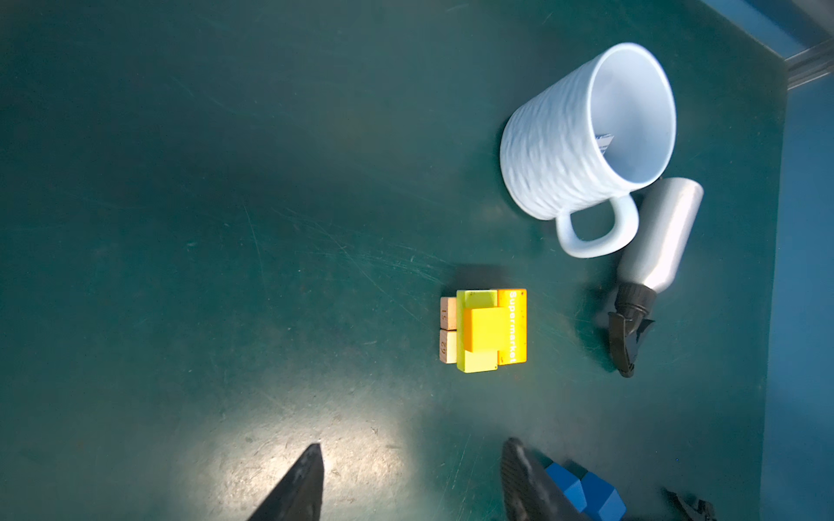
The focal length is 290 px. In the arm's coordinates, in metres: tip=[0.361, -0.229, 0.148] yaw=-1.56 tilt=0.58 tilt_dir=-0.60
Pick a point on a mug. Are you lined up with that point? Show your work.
Mug: pixel (612, 98)
Where the gripper would land: (345, 360)
Error right in the picture ≈ 0.187 m
Error up in the picture ≈ 0.182 m
Picture right, in the arm's axes = (cos(yaw), sin(yaw)) = (cos(-1.56), sin(-1.56)) = (0.011, -1.000)
Picture up, in the arm's axes = (-sin(yaw), cos(yaw)) = (1.000, 0.011)
Move = error right × picture right + error up × picture up = 0.187 × (0.011, -1.000) + 0.182 × (1.000, 0.011) = (0.184, -0.185) m
New position = tip + move = (0.361, -0.229) + (0.184, -0.185) = (0.545, -0.414) m
Distance to move = √(0.184² + (-0.185)²) = 0.261 m
Lined up (within 0.02 m)? 0.261 ≥ 0.02, so no
